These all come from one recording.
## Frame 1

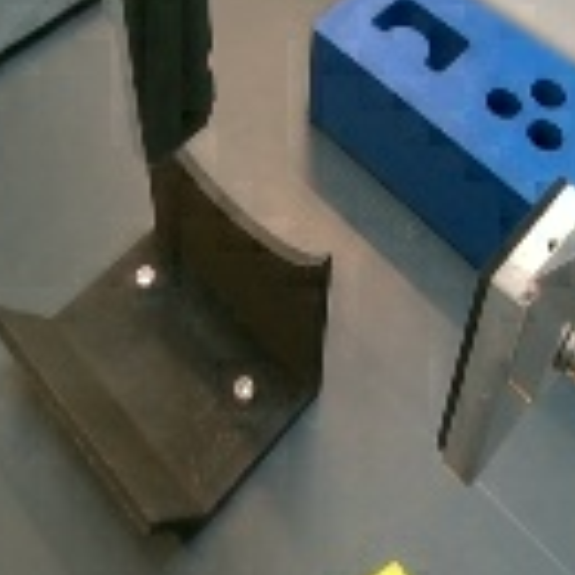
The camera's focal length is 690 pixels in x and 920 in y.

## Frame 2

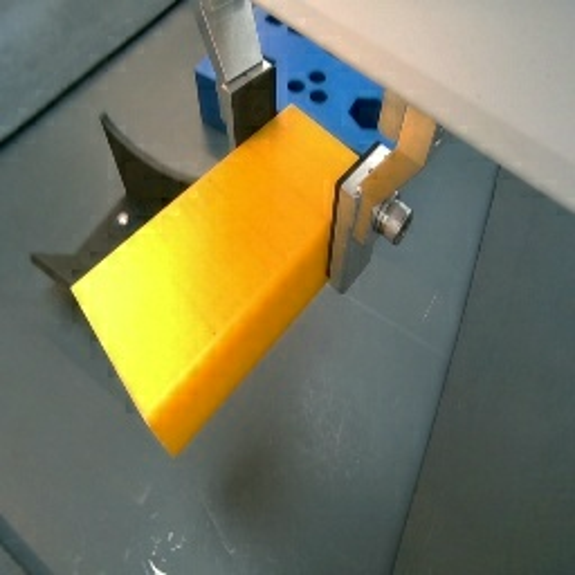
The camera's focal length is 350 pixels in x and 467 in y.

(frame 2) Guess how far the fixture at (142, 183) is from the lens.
0.326m

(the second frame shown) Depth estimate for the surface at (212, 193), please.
0.132m

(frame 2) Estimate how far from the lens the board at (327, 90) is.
0.361m

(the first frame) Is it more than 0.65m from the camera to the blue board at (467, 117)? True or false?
False

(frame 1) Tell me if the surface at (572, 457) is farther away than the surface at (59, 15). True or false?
False

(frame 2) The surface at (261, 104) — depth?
0.147m

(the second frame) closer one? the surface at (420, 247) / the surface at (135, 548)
The surface at (135, 548)

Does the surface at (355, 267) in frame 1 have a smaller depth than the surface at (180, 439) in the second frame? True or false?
False

